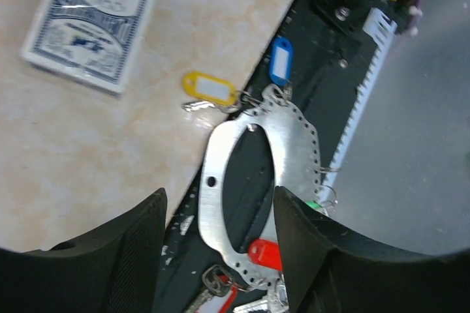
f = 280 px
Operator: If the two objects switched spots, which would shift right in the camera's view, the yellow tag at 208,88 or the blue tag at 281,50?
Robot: The yellow tag.
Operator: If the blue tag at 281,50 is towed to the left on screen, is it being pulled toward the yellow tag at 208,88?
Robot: Yes.
